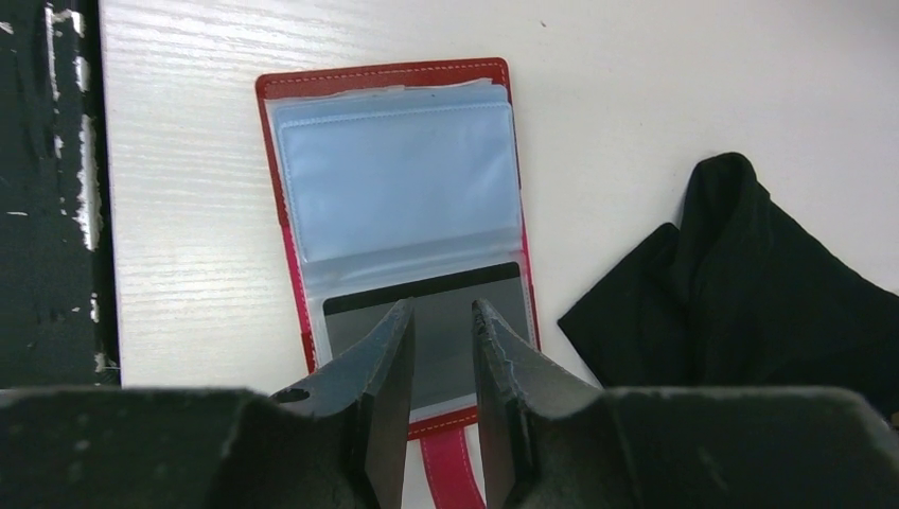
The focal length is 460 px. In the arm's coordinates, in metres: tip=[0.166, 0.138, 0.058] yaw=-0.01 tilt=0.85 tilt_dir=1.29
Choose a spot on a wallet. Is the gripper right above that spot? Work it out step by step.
Wallet: at (391, 135)
Going straight down, the gripper lands at: (413, 289)
Offset right in the picture ≈ -0.009 m
Offset up in the picture ≈ 0.062 m
Picture right, in the arm's axes = (cos(yaw), sin(yaw)) = (cos(-0.01), sin(-0.01)) = (1.000, -0.010)
Picture up, in the arm's axes = (-sin(yaw), cos(yaw)) = (0.010, 1.000)
Move = offset right · picture right + offset up · picture up = -0.009 · (1.000, -0.010) + 0.062 · (0.010, 1.000) = (-0.008, 0.062) m
New position = tip + move = (0.166, 0.138) + (-0.008, 0.062) = (0.158, 0.200) m
Distance to move = √((-0.008)² + 0.062²) = 0.063 m
Lined up (within 0.02 m)? 0.063 ≥ 0.02, so no
